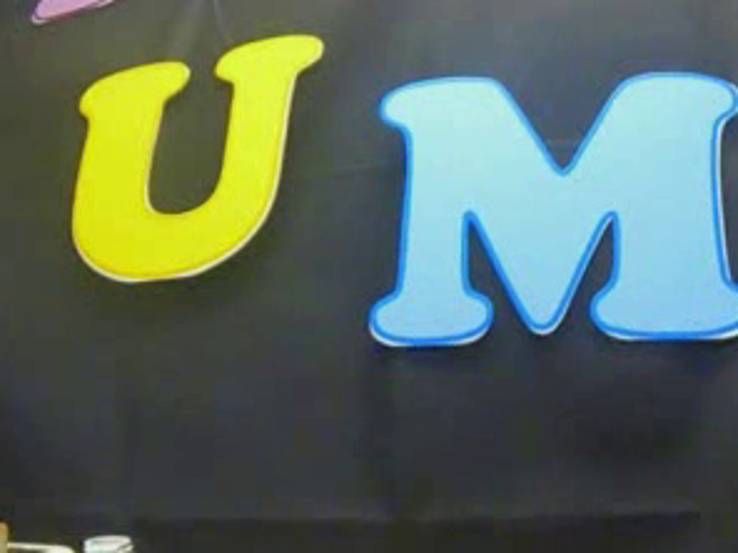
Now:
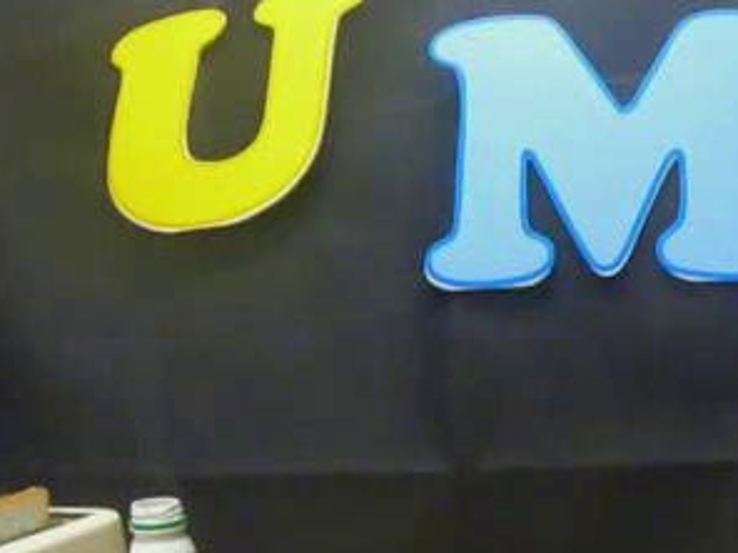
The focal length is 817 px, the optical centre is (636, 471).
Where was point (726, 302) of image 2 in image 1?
[657, 359]
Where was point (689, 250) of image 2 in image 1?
[621, 310]
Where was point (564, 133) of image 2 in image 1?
[505, 195]
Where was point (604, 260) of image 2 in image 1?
[540, 319]
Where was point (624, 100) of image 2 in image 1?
[563, 163]
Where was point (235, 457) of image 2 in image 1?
[186, 501]
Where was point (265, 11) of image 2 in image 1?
[226, 66]
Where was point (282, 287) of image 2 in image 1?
[235, 338]
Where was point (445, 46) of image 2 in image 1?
[395, 107]
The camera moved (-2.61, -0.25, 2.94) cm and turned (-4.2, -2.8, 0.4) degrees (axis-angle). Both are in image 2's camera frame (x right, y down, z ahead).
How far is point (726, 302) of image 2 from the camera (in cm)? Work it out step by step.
Same point in image 1: (657, 359)
Lens distortion: too large to triangulate
Depth ≈ 70.1 cm
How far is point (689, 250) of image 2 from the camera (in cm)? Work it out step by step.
Same point in image 1: (621, 310)
Lens distortion: too large to triangulate
Depth ≈ 69.6 cm
